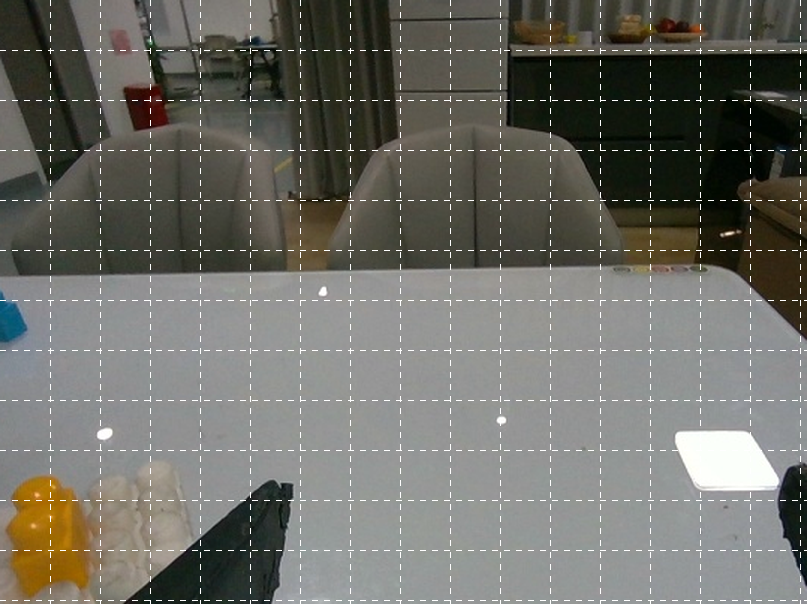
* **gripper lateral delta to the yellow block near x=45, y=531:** Left: 260 millimeters
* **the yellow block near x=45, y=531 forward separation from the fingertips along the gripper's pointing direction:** 180 millimeters
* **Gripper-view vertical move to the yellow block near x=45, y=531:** Down
